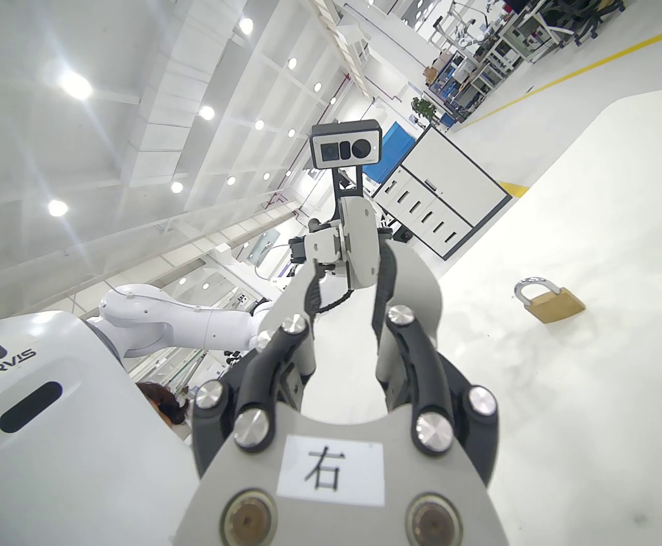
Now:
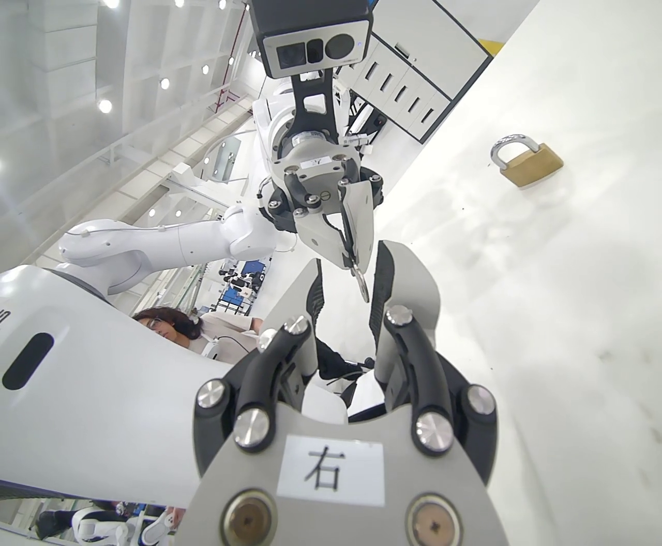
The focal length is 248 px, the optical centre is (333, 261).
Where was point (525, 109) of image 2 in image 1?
[544, 252]
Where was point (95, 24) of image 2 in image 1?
[190, 127]
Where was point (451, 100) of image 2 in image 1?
[472, 227]
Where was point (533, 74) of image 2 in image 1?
[549, 223]
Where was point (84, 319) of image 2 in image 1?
[97, 374]
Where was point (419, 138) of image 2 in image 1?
[442, 255]
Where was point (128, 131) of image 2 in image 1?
[188, 210]
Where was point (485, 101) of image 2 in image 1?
[506, 239]
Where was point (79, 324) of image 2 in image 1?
[90, 379]
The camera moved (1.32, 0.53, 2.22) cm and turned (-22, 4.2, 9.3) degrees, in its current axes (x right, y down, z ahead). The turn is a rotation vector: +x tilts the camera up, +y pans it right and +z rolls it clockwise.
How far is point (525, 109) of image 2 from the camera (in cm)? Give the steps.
In image 1: (544, 252)
Lens distortion: too large to triangulate
Depth ≈ 28.9 cm
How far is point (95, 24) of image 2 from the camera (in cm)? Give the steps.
In image 1: (190, 127)
Lens distortion: too large to triangulate
Depth ≈ 251.2 cm
